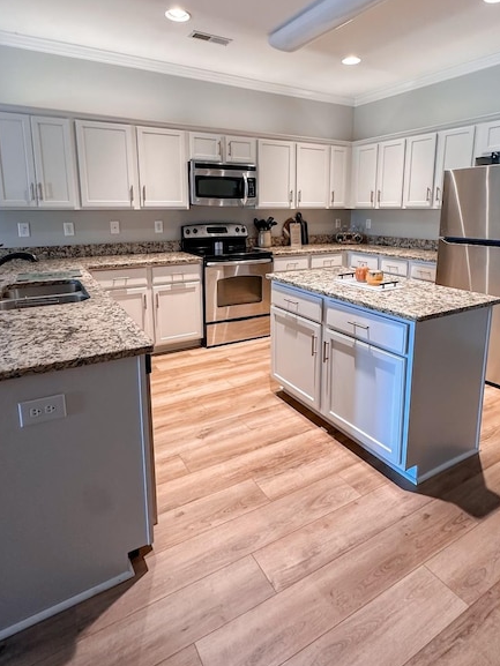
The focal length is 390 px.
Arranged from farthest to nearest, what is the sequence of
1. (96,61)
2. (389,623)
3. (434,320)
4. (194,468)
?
(96,61) > (194,468) > (434,320) > (389,623)

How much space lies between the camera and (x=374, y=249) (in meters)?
4.36

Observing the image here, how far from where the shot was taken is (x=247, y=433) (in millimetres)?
2566

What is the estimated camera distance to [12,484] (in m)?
1.35

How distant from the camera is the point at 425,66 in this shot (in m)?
3.60

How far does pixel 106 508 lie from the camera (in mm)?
1547

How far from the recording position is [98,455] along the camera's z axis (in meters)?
1.46

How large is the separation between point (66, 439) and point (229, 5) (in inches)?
112

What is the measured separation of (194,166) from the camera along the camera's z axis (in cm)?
366

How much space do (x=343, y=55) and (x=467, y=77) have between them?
4.43ft

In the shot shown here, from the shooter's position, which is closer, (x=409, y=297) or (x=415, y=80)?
(x=409, y=297)

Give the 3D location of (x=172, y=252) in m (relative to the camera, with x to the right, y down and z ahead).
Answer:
(-0.82, -0.89, 4.09)

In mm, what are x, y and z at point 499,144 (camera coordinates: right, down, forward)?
(2162, -1637, 3059)

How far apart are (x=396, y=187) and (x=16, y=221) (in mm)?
3869

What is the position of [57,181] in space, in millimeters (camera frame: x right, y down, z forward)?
(-1662, -1332, 3268)

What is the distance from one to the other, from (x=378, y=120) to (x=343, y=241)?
5.31ft

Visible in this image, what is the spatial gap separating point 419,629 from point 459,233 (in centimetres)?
270

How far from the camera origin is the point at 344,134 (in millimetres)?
4905

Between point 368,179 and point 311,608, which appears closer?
point 311,608

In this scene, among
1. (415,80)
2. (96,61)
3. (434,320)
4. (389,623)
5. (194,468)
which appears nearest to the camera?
(389,623)

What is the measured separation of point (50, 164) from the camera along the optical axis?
126 inches

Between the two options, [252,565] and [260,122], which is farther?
[260,122]

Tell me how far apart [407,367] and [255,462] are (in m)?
1.00
